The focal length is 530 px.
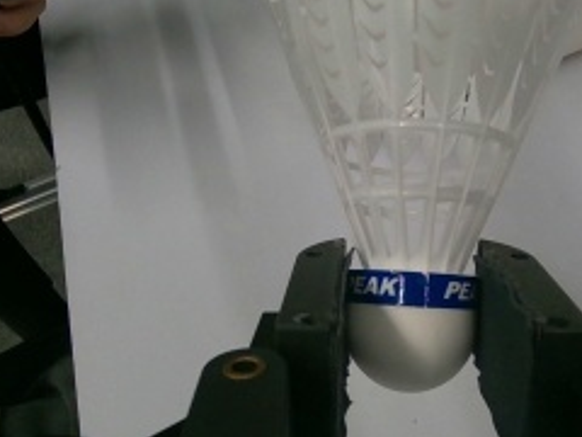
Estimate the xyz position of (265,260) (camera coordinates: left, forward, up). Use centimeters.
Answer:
(1.1, 25.0, -2.0)

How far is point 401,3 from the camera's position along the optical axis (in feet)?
0.219

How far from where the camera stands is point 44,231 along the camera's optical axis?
1.137 meters

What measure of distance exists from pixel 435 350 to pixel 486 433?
0.418ft

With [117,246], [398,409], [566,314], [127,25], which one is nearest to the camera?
[566,314]

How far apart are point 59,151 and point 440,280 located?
30.5 cm

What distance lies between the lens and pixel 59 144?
33.7 centimetres

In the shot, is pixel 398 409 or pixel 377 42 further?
pixel 398 409

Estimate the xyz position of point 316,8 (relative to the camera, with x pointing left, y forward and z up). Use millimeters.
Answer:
(-4, 72, 28)

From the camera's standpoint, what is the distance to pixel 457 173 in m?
0.073

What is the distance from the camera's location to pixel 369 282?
0.262 ft

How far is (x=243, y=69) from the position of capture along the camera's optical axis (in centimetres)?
32.5

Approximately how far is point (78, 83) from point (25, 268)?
8.04 inches

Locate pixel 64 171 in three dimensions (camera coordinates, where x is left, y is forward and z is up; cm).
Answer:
(12.9, 32.4, 2.7)

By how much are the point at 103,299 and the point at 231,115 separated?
12.1 centimetres

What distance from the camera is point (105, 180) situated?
310 mm

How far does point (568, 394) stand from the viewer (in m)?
0.065

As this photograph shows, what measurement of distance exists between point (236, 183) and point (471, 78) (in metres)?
0.218

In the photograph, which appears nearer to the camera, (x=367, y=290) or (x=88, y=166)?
(x=367, y=290)

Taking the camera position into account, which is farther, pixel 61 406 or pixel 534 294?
pixel 61 406

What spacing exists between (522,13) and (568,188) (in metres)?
0.178

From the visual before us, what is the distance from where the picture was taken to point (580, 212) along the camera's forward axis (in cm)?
21.3

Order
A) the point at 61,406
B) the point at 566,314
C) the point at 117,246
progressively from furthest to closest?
1. the point at 61,406
2. the point at 117,246
3. the point at 566,314
